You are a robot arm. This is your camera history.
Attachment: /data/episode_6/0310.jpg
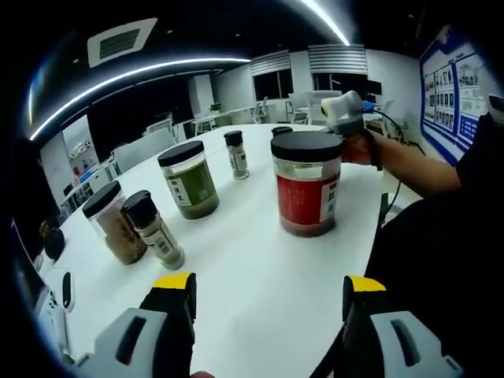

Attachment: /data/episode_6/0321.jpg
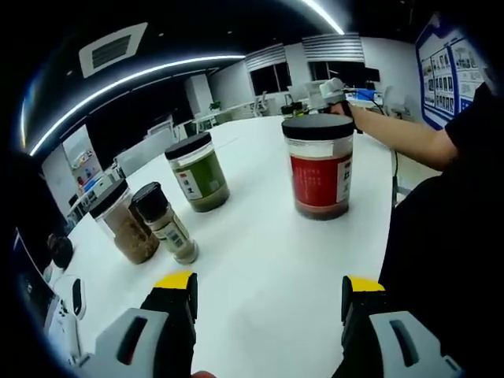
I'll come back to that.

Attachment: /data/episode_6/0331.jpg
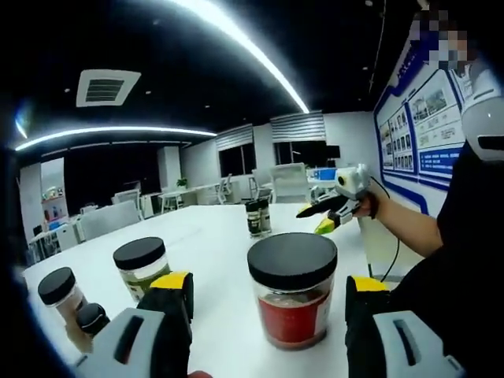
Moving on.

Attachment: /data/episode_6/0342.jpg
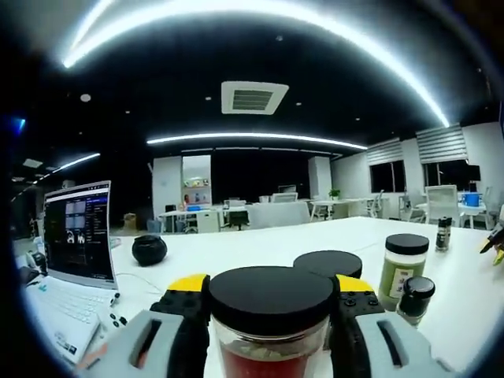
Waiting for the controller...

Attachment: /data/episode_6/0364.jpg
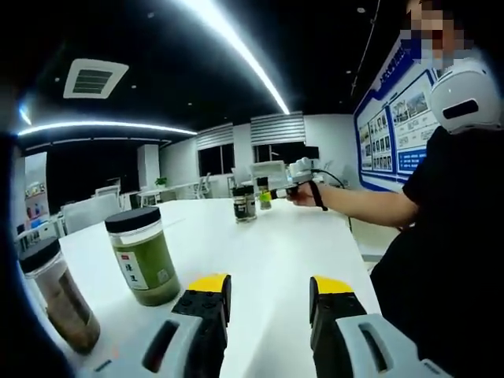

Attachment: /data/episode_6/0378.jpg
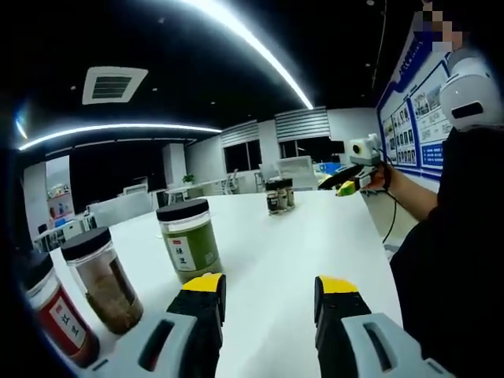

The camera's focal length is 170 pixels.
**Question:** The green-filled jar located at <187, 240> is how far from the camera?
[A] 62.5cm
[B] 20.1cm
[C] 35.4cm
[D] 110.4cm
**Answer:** [B]

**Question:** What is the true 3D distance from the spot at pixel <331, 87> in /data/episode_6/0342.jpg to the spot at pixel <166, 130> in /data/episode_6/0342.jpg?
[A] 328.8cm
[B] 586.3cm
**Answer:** [A]

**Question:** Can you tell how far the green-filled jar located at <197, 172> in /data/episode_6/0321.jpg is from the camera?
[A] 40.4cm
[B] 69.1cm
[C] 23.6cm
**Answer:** [C]

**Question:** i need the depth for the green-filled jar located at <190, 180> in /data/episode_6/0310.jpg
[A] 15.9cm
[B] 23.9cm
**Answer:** [B]

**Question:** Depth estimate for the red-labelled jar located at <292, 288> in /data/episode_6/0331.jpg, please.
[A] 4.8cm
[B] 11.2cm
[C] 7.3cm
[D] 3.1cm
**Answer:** [B]

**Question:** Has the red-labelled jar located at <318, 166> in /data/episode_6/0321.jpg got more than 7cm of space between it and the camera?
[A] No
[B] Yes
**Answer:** [B]

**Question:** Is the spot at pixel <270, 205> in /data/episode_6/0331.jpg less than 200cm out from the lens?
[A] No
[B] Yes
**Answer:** [B]

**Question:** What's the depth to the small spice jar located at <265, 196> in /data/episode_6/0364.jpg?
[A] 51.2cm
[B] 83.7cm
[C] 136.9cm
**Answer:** [A]

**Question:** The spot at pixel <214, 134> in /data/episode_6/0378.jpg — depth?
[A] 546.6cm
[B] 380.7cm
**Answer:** [A]

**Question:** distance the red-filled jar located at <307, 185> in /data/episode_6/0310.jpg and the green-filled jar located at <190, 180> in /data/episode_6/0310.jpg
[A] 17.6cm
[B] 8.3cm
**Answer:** [A]

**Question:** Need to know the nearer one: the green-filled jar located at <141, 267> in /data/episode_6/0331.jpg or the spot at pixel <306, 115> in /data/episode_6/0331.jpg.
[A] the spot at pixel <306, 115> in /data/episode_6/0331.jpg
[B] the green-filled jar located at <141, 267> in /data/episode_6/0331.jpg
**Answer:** [B]

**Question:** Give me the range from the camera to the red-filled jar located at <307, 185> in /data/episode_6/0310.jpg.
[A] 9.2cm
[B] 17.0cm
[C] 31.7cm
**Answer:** [B]

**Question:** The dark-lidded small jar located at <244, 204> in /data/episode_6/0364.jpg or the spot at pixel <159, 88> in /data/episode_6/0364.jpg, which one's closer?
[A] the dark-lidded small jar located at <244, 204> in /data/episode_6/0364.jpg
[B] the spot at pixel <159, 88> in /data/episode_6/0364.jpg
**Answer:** [A]

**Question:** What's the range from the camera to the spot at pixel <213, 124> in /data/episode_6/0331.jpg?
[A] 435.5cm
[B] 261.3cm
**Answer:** [A]

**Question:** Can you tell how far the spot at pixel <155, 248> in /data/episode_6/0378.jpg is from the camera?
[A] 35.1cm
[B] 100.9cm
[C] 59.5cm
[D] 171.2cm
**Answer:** [A]

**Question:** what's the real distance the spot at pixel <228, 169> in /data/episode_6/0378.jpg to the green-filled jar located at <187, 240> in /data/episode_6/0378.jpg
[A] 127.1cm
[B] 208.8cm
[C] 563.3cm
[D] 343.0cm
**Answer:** [C]

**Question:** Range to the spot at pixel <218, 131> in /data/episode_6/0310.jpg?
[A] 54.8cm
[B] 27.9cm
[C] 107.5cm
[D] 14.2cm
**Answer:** [C]

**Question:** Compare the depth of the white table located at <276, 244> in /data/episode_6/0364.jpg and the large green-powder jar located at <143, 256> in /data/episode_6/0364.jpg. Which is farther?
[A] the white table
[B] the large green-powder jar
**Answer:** [A]

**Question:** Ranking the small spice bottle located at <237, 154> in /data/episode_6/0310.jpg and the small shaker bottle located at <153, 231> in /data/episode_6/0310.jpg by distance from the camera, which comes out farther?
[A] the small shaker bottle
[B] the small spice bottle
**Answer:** [B]

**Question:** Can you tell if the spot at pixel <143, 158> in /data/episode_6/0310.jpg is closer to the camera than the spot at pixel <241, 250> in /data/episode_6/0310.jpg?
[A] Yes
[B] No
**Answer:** [B]

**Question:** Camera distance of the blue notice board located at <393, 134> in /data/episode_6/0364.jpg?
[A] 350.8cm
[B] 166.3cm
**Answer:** [B]

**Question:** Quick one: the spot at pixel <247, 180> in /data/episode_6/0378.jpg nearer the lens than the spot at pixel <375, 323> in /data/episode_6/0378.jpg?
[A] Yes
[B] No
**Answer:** [B]

